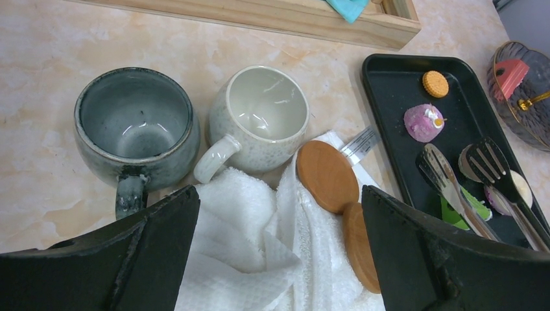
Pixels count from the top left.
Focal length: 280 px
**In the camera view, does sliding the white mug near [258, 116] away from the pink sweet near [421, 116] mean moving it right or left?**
left

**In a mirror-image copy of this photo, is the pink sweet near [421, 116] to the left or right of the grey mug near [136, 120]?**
left

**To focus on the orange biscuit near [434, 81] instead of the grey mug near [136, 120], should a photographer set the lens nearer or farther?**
farther

